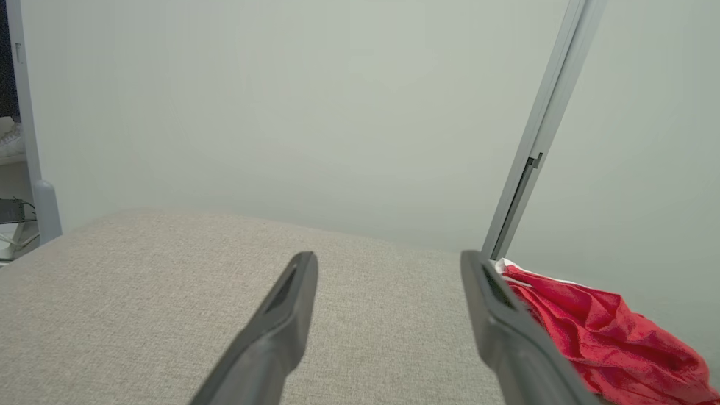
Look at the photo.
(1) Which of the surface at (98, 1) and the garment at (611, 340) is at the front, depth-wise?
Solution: I'd say the garment at (611, 340).
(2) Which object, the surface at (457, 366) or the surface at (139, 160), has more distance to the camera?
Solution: Probably the surface at (139, 160).
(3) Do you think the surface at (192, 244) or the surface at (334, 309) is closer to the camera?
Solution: Pretty sure it's the surface at (334, 309).
